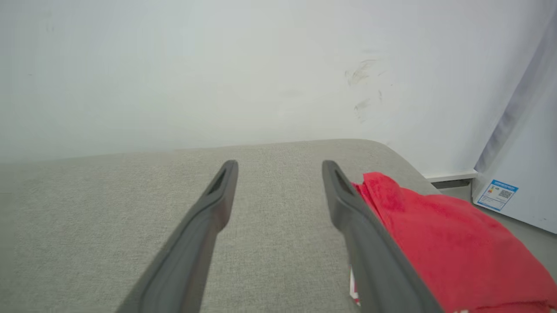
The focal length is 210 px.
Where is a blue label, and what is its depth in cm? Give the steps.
Position in the image: (496, 193)
Opposite edges: (487, 208), (506, 183)
Size in the image = √((506 − 487)² + (208 − 183)²) = 31 px
Real size ≈ 10.7 cm
Depth = focal length × real size / size in the image = 210 × 10.7 / 31 = 72.5 cm
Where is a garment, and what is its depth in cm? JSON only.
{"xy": [439, 243], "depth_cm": 21.0}
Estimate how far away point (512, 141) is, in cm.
62.6
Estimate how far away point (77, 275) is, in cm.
21.5
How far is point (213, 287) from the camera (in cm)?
20.9
